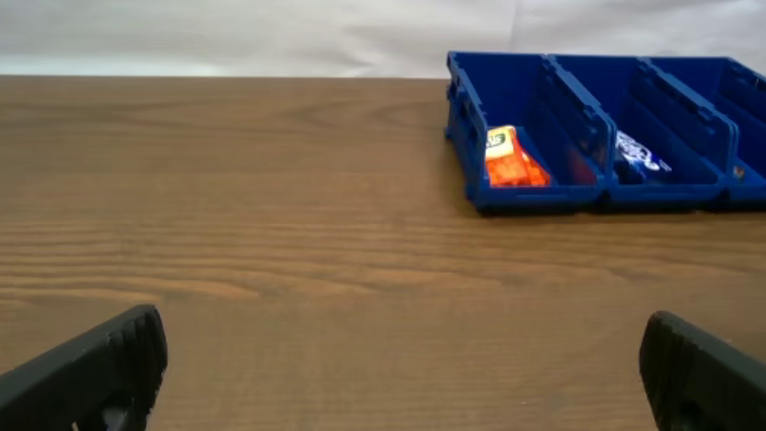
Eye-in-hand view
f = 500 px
What's the remaining forward stroke to the blue box at (x=719, y=121) (cm)?
29.0 cm

Tell me if the blue box at (x=719, y=121) is further right than the fingers. Yes or no?
yes

